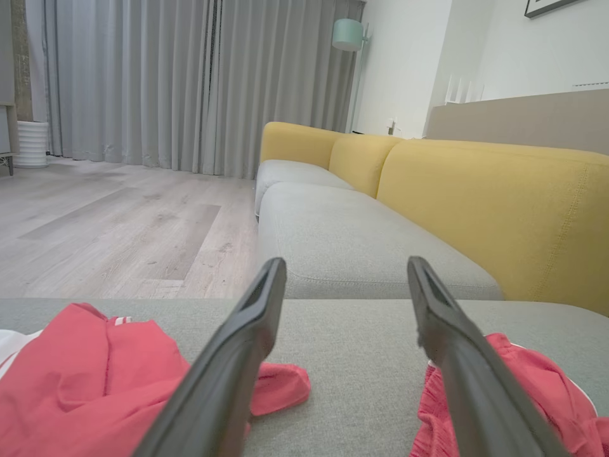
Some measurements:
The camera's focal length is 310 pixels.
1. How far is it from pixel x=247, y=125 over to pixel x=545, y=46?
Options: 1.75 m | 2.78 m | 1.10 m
2.78 m
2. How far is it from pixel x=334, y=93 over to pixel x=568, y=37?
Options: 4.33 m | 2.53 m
2.53 m
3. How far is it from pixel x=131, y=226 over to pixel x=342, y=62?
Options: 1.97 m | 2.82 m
2.82 m
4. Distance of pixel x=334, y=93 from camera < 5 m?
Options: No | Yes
Yes
